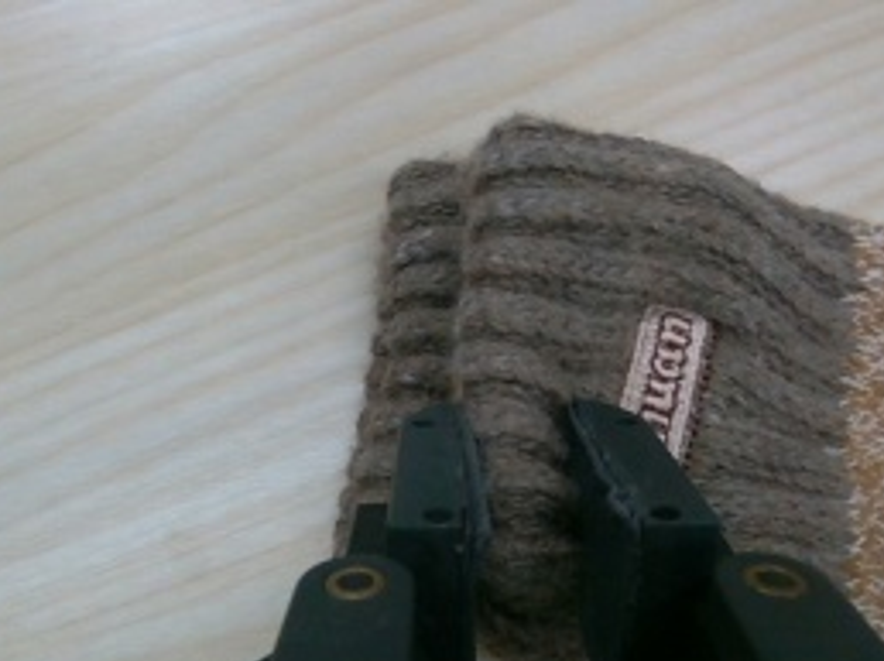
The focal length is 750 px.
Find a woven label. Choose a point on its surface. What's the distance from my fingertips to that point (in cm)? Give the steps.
Where the fingertips would meet: pixel (522, 460), depth: about 11.4 cm
Woven label: pixel (669, 357), depth: about 11.1 cm
Forward = object depth - fingertip depth = 11.1 - 11.4 = -0.3 cm
Right of the fingertips: about 2.2 cm
Down from the fingertips: about -1.5 cm
Straight-line distance = sqrt(forward^2 + right^2 + down^2) = sqrt((-0.3)^2 + 2.2^2 + (-1.5)^2) = 2.7 cm
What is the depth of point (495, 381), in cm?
10.2
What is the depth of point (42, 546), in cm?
12.5
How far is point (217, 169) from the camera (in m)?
0.145
